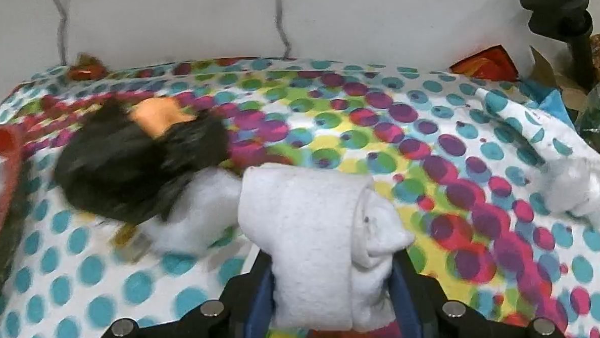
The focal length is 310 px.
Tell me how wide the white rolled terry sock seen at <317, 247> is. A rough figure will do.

roughly 0.05 m

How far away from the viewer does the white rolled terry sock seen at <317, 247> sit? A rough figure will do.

Estimated at 0.09 m.

